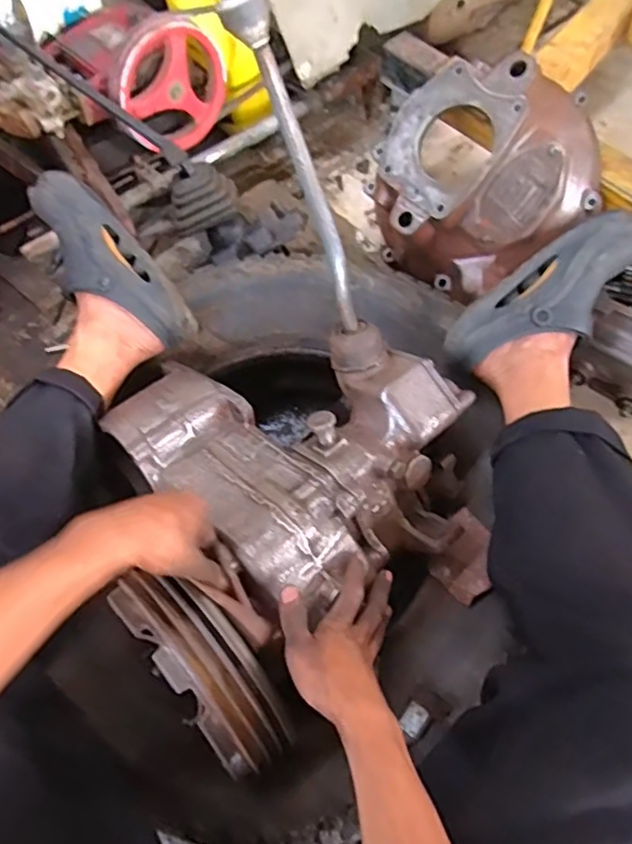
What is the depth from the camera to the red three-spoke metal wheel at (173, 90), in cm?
96.6
